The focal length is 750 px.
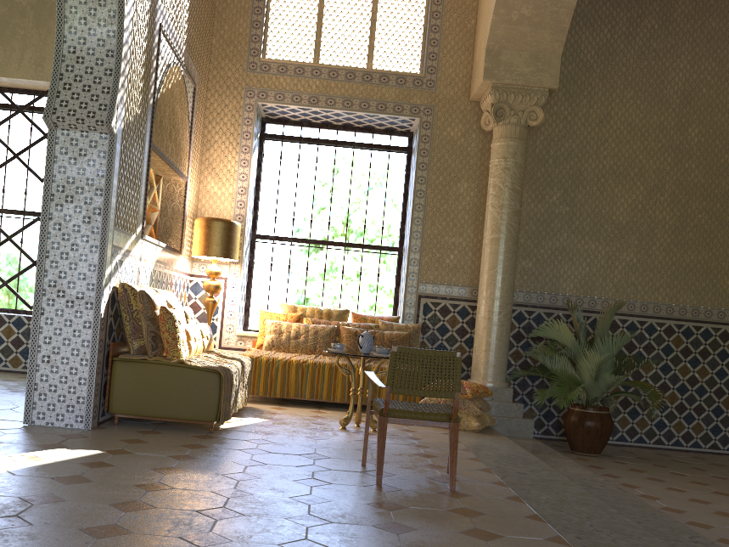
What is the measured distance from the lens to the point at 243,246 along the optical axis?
1290cm

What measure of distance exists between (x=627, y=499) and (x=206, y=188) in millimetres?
8445

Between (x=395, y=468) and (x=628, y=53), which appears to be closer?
(x=395, y=468)

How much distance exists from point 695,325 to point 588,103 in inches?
169

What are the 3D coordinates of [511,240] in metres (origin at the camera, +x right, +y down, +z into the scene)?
(2.36, -0.52, 12.21)

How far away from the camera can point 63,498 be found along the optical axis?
5.03m

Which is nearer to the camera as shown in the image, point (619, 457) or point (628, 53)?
point (619, 457)

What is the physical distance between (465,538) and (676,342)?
9.51 meters

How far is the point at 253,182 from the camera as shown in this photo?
13.5m

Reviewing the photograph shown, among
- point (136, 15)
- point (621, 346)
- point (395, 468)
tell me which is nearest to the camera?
point (395, 468)

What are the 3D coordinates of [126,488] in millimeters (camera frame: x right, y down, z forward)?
(-1764, 1589, 5430)

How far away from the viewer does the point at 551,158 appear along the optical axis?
43.5 ft

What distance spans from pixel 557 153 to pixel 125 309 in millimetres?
8133

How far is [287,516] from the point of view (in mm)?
5086

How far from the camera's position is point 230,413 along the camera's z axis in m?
8.79

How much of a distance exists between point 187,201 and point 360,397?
14.9 feet

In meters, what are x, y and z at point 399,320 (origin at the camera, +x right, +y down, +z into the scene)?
(0.62, 0.84, 13.39)

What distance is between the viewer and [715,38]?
44.4ft

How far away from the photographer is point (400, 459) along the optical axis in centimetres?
767

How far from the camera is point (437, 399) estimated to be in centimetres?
1061

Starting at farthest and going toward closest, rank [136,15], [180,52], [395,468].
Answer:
[180,52]
[136,15]
[395,468]

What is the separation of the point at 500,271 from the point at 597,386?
239 centimetres

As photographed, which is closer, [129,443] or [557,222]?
[129,443]
